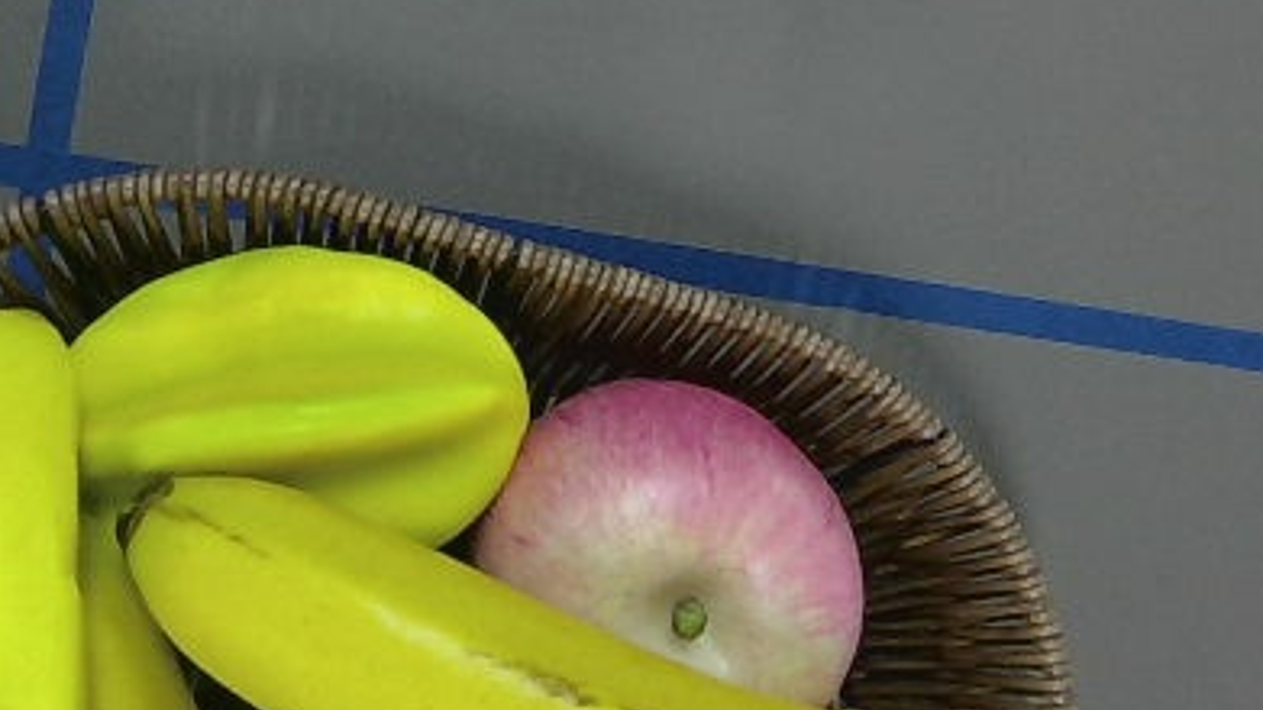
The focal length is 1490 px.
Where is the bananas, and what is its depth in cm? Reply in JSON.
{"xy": [544, 676], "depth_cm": 26.1}
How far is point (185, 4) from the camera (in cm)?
36.4
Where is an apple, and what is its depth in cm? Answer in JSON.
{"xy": [673, 534], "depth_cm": 29.6}
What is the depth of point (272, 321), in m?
0.309
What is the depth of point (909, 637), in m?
0.358
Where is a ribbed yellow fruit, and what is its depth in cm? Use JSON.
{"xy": [302, 385], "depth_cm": 29.5}
